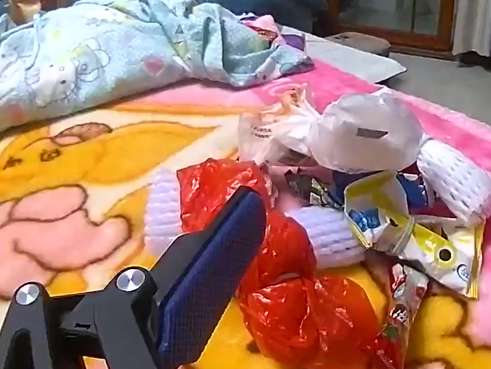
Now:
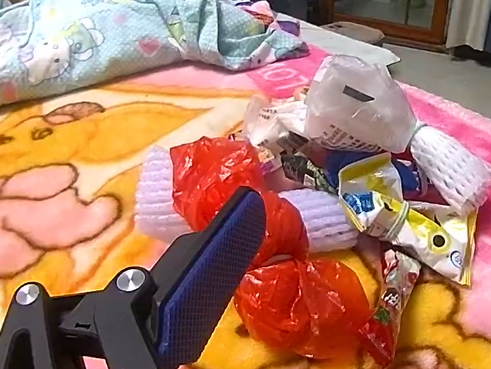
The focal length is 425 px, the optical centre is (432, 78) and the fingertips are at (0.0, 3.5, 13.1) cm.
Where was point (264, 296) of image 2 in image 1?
[273, 314]
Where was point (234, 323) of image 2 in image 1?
[245, 340]
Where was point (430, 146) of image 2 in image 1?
[435, 159]
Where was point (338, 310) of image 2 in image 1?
[347, 326]
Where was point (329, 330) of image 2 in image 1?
[337, 346]
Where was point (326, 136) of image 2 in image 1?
[332, 155]
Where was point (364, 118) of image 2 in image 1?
[370, 140]
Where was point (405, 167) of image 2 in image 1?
[411, 181]
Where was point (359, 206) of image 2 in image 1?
[365, 223]
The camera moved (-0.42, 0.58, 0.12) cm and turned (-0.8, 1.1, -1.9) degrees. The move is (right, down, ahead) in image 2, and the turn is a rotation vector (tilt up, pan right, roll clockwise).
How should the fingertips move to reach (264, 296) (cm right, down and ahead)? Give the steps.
Match in image 1: (273, 314)
Lens distortion: too large to triangulate
Depth ≈ 17.8 cm
Right of the camera ≈ -8.3 cm
Down from the camera ≈ 10.8 cm
Offset = (right, down, depth) - fingertips = (-8.3, 10.8, 17.8) - (0.0, 3.5, 13.1) = (-8.3, 7.3, 4.7) cm
Between the fingers? no
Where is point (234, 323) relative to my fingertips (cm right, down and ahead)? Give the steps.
Match in image 1: (245, 340)
Lens distortion: too large to triangulate
Depth ≈ 19.4 cm
Right of the camera ≈ -11.4 cm
Down from the camera ≈ 14.1 cm
Offset = (right, down, depth) - fingertips = (-11.4, 14.1, 19.4) - (0.0, 3.5, 13.1) = (-11.4, 10.6, 6.3) cm
Between the fingers? no
